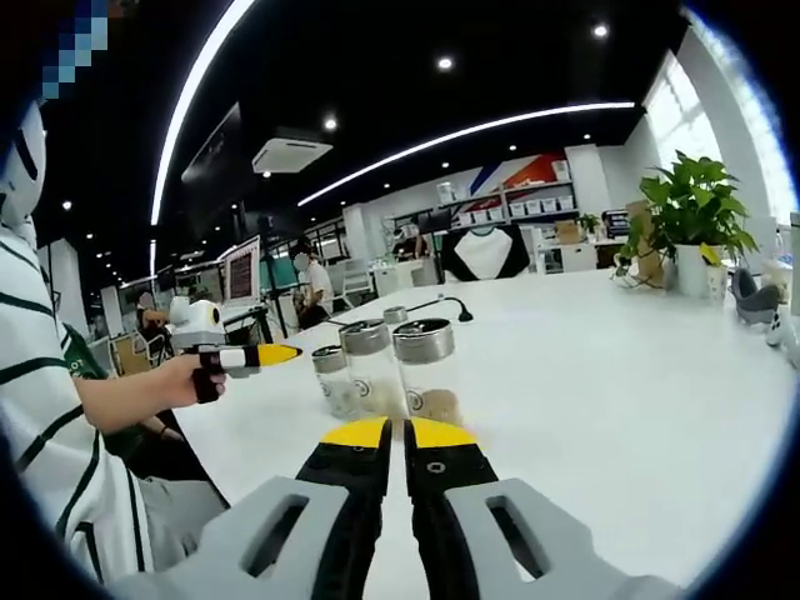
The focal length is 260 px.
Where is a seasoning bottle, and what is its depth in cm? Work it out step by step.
Location: (423, 343)
Endpoints: (401, 375), (456, 370)
Span in the image = sqrt((456 - 401)^2 + (375 - 370)^2) = 55 px
Real span: about 4.9 cm
Depth = focal length * real span / span in the image = 260 * 4.9 / 55 = 23.2 cm
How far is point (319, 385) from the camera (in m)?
0.425
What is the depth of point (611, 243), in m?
2.045
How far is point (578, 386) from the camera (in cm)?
25.6
